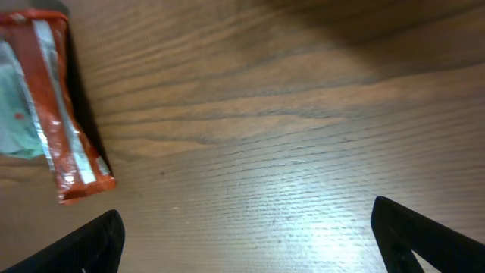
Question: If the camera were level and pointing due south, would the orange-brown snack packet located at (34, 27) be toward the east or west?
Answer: East.

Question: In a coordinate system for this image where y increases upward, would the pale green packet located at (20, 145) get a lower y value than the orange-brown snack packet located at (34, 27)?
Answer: Yes.

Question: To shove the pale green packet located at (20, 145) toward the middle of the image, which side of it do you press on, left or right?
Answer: Left.

